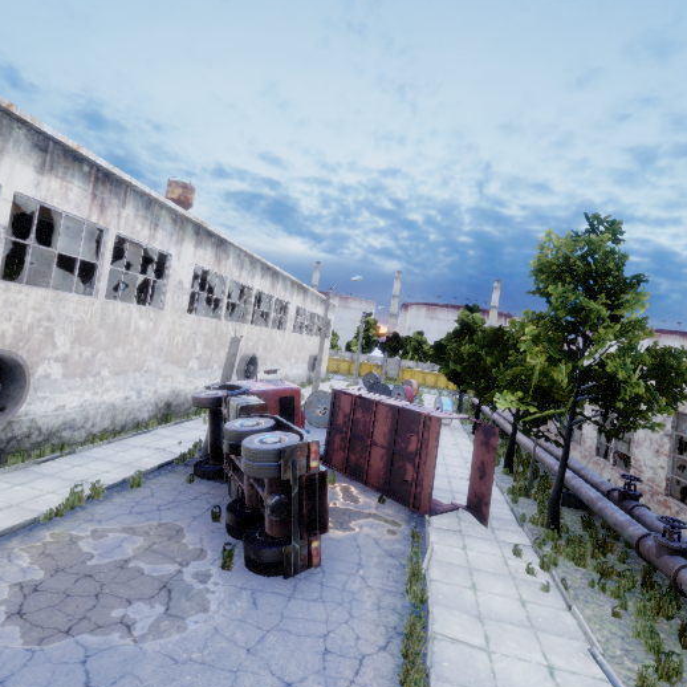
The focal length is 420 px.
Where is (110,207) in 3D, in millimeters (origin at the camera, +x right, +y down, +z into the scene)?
(-8583, -5047, 15609)

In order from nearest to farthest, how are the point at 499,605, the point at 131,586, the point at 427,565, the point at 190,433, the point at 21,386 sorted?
1. the point at 131,586
2. the point at 499,605
3. the point at 427,565
4. the point at 21,386
5. the point at 190,433

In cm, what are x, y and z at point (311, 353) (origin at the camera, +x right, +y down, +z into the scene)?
(-353, 102, 4708)

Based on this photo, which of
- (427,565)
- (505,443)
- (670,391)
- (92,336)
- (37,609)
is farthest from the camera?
(505,443)

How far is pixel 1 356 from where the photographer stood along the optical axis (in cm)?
1224

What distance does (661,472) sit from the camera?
627 inches

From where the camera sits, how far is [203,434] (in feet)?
65.2

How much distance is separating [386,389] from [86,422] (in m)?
25.6

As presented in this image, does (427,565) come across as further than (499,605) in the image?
Yes

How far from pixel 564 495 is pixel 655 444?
13.4ft

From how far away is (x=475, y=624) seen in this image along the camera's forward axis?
27.5 feet

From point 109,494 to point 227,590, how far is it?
5.61 metres

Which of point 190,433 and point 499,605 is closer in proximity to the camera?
point 499,605

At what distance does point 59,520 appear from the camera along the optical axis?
10.2m

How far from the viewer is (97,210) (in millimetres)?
15031

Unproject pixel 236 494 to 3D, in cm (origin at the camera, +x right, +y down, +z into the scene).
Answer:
(-301, 425, 1232)

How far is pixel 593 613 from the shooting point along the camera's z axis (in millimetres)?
9334

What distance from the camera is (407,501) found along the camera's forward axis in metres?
14.0

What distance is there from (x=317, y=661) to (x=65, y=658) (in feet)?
11.9

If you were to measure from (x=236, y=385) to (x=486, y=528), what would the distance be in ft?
31.0

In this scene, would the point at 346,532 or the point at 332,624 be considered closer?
the point at 332,624

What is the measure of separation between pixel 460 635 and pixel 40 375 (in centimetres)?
1398

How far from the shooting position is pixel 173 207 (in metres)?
18.5
